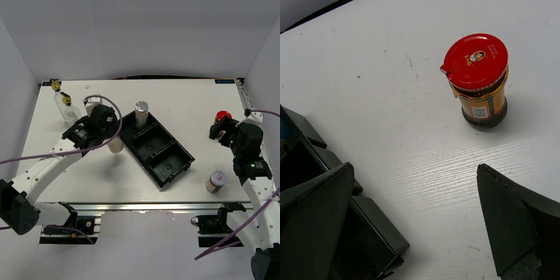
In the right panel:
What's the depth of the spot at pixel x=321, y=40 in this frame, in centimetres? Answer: Roughly 53.7 centimetres.
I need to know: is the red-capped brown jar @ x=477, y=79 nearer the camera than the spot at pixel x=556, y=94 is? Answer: yes
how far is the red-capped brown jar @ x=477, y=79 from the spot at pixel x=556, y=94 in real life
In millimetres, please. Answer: Around 172 millimetres, point to point.
